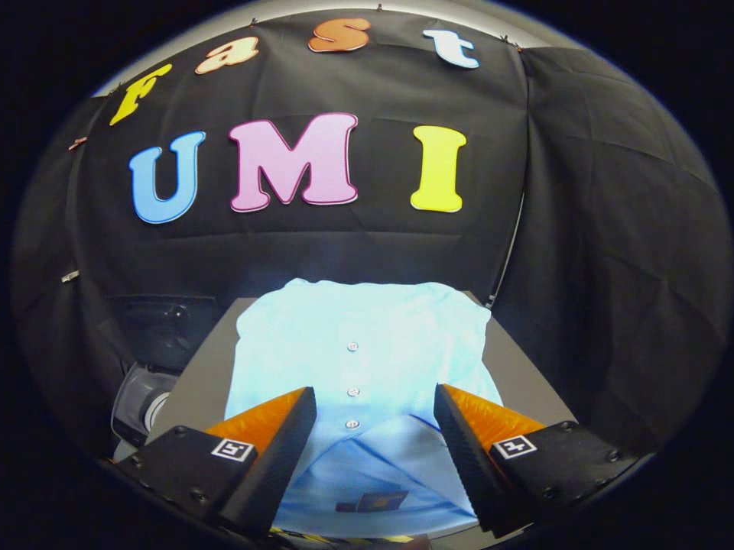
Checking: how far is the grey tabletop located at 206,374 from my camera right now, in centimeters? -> 21.3 centimeters
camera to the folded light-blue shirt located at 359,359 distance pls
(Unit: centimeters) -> 21.4 centimeters
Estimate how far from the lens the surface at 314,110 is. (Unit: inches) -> 21.8 inches
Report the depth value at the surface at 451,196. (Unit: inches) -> 27.8 inches
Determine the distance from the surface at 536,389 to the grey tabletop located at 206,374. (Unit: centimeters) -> 34.1 centimeters
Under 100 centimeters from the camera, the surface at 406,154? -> yes
